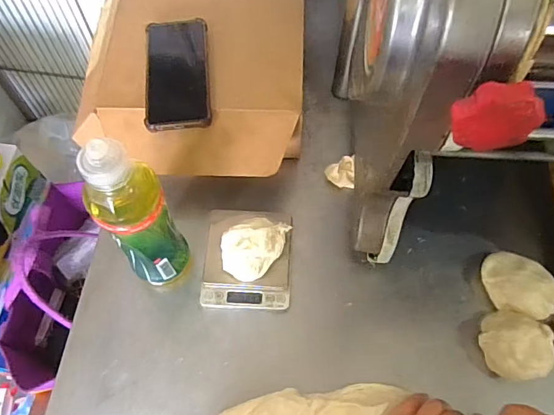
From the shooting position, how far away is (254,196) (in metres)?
0.59

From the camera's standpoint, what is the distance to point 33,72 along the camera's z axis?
1.06 metres

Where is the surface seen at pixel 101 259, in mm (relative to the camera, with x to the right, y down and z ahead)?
(-222, 66, 546)

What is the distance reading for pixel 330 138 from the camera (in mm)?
633

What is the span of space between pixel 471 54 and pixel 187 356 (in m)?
0.39

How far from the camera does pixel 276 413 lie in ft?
1.37

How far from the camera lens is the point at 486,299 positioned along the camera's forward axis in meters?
0.52

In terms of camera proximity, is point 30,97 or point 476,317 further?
point 30,97

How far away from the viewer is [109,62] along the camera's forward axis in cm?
57.5

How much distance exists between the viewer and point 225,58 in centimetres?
59.1

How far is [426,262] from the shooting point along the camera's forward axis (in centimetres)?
53.9

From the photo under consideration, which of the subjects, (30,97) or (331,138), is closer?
(331,138)

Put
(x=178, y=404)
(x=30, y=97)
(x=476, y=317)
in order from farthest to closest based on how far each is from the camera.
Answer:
(x=30, y=97)
(x=476, y=317)
(x=178, y=404)

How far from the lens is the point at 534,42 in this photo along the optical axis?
248 mm

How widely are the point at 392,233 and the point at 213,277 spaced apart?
209mm

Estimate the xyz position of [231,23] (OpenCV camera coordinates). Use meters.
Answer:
(-0.062, -0.242, 0.611)

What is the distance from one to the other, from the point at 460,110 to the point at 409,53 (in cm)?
6.6

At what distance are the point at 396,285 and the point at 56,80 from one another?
0.94 meters

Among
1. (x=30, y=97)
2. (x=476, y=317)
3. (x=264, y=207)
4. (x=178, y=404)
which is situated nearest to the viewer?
(x=178, y=404)

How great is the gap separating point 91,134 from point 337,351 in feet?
1.34

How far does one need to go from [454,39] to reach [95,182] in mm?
273

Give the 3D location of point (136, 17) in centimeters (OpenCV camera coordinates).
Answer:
(-18.5, -24.6, 59.6)

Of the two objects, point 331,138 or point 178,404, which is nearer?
point 178,404
